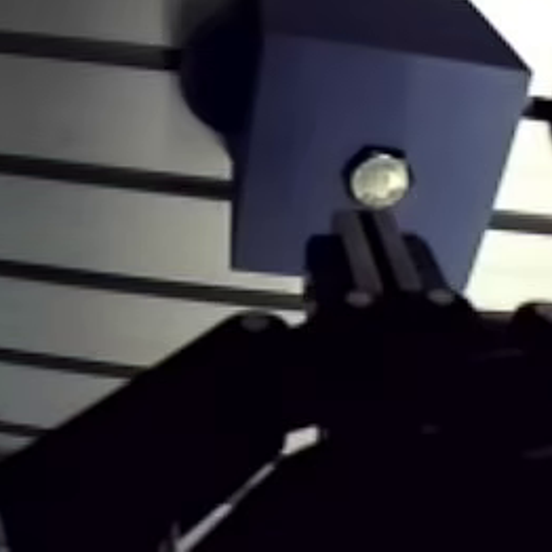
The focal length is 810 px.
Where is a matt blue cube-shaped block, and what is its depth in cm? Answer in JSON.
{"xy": [388, 74], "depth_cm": 20.9}
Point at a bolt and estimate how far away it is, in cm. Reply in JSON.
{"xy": [378, 180], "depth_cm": 22.2}
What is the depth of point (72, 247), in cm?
32.2
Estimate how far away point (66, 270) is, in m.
0.33
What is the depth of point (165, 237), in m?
0.32
